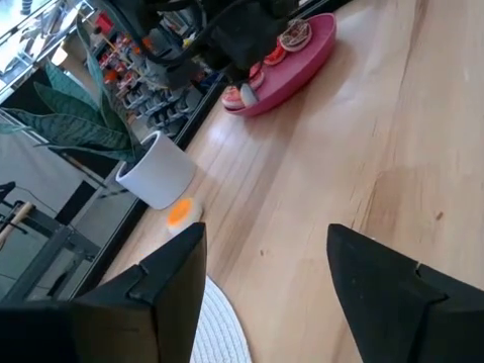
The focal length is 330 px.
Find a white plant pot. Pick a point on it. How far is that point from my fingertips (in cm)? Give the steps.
Where the fingertips would meet: at (269, 241), depth ≈ 11.0 cm
White plant pot: at (157, 180), depth ≈ 44.9 cm
Ahead = object depth - fingertip depth = 44.9 - 11.0 = 33.9 cm
Right of the fingertips ≈ -12.3 cm
Down from the fingertips ≈ -2.4 cm
Straight-line distance = √(ahead² + right² + down²) = √(33.9² + (-12.3)² + (-2.4)²) = 36.1 cm
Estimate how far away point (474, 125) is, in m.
0.208
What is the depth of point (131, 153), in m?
0.450
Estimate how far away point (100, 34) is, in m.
2.629
